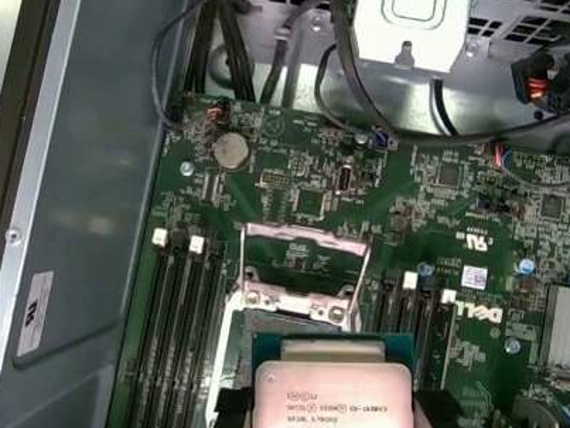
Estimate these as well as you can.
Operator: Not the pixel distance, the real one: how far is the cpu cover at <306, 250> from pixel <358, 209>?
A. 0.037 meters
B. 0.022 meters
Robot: A
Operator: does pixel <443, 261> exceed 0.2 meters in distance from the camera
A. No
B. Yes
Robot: B
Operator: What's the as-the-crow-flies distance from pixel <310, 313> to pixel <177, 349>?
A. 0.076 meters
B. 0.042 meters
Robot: A
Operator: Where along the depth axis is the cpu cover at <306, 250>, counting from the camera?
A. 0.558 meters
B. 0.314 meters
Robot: B
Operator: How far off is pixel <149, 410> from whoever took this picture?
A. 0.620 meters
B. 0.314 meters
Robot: B
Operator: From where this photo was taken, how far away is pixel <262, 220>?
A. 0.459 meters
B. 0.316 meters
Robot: B
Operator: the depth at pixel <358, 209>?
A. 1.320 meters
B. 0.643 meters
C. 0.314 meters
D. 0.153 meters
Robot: C
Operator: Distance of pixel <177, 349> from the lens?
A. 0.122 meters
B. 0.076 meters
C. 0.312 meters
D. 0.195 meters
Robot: C
